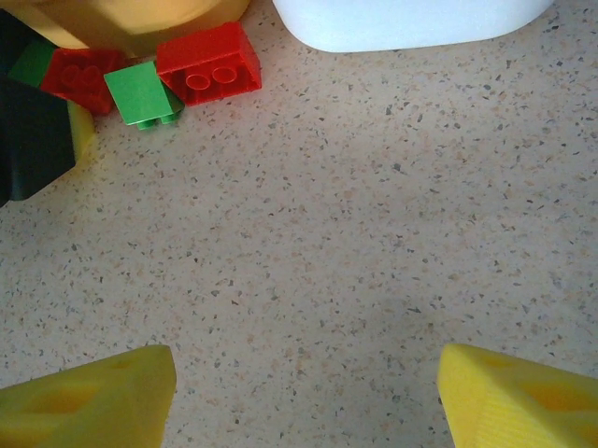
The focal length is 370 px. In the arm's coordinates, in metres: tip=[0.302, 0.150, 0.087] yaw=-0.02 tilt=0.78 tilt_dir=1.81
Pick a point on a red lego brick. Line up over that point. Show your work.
Red lego brick: pixel (206, 65)
Going straight down, the gripper lands at: (345, 351)
Error right in the image ~ -0.065 m
Error up in the image ~ 0.145 m
Image right, in the arm's axes = (cos(yaw), sin(yaw)) = (cos(-0.02), sin(-0.02)) = (1.000, -0.020)
Image up, in the arm's axes = (-sin(yaw), cos(yaw)) = (0.020, 1.000)
Move = error right * image right + error up * image up = -0.065 * (1.000, -0.020) + 0.145 * (0.020, 1.000) = (-0.062, 0.146) m
Goal = tip + move = (0.302, 0.150) + (-0.062, 0.146) = (0.240, 0.296) m
Length of the move = sqrt((-0.062)**2 + 0.146**2) = 0.159 m
Lined up before the move (within 0.02 m)? 0.159 >= 0.02, so no
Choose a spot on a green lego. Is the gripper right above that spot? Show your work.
Green lego: pixel (144, 100)
Going straight down, the gripper lands at: (345, 351)
Error right in the image ~ -0.104 m
Error up in the image ~ 0.132 m
Image right, in the arm's axes = (cos(yaw), sin(yaw)) = (cos(-0.02), sin(-0.02)) = (1.000, -0.020)
Image up, in the arm's axes = (-sin(yaw), cos(yaw)) = (0.020, 1.000)
Move = error right * image right + error up * image up = -0.104 * (1.000, -0.020) + 0.132 * (0.020, 1.000) = (-0.101, 0.134) m
Goal = tip + move = (0.302, 0.150) + (-0.101, 0.134) = (0.201, 0.284) m
Length of the move = sqrt((-0.101)**2 + 0.134**2) = 0.168 m
Lined up (within 0.02 m)? 0.168 >= 0.02, so no
